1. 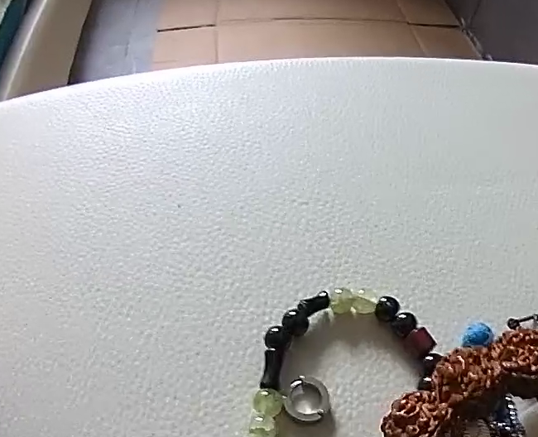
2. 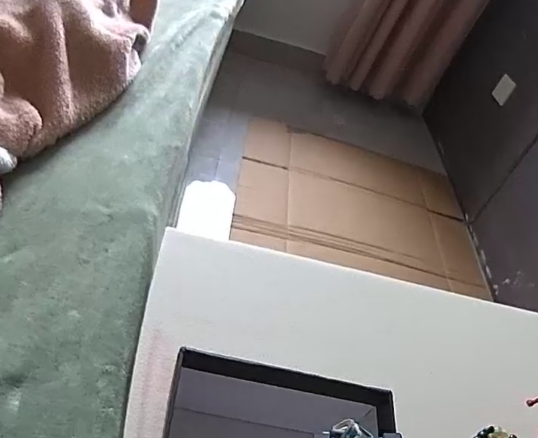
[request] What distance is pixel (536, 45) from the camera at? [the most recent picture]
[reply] Approx. 114.4 cm.
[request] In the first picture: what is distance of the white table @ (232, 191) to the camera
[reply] Approx. 17.9 cm.
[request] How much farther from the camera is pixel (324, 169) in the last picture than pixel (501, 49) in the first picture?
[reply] 33.4 cm.
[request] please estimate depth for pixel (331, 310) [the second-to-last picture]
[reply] Approx. 15.1 cm.
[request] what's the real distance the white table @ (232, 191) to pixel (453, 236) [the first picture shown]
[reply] Approx. 7.8 cm.
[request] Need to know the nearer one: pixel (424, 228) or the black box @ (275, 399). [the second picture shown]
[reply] The black box @ (275, 399).
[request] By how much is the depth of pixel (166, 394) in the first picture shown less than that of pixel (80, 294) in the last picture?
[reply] 12.9 cm.
